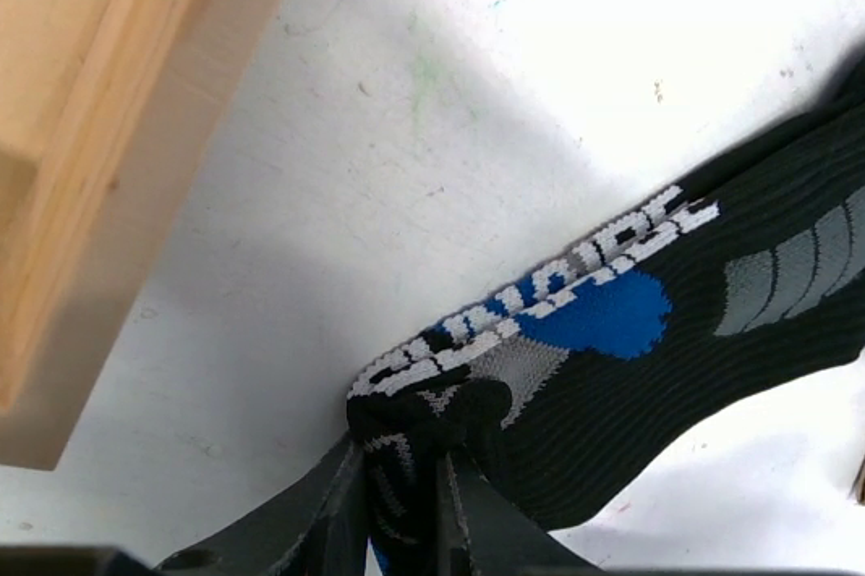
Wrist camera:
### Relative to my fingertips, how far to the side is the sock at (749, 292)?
right 3.7 in

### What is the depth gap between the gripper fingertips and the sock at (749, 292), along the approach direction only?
approx. 1.9 in

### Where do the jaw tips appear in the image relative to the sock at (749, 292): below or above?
below

